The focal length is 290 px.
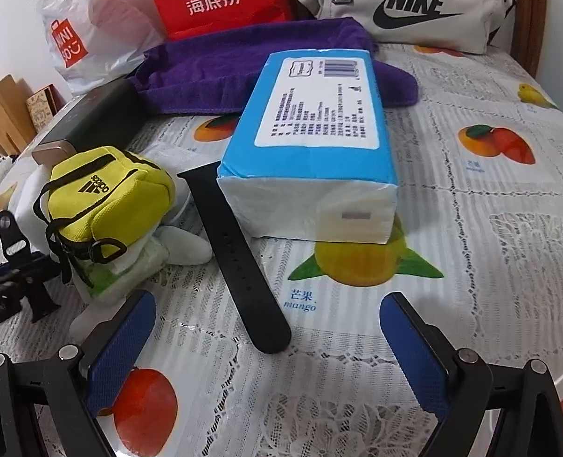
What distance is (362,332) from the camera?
135mm

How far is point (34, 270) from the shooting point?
0.485ft

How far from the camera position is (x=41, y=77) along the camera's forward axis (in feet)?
1.93

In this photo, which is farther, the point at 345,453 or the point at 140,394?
the point at 140,394

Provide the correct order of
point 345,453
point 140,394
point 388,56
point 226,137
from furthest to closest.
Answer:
point 388,56, point 226,137, point 140,394, point 345,453

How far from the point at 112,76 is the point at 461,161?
1.874 feet

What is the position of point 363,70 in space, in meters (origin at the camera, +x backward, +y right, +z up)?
(-0.178, 0.061, 0.113)

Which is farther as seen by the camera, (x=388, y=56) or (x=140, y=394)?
(x=388, y=56)

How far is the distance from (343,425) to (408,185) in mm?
156

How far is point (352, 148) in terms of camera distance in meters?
0.13

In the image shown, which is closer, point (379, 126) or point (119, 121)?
point (379, 126)

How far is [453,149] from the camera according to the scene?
0.20 m

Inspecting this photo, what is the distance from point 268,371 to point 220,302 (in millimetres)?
49

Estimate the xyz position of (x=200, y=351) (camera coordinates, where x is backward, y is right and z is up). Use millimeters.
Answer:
(-142, -43, -67)

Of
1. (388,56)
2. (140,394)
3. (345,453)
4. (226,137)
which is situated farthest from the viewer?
(388,56)

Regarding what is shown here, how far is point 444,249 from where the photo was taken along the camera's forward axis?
15.4cm

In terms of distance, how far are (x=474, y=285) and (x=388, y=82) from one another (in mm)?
197

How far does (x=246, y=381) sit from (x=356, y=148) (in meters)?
0.13

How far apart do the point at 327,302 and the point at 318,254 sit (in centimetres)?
3.0

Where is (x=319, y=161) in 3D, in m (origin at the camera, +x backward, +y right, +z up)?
(-0.131, 0.018, 0.031)

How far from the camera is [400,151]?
0.682 feet

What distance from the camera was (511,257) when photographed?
13.9 cm

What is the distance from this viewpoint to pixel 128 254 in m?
0.14
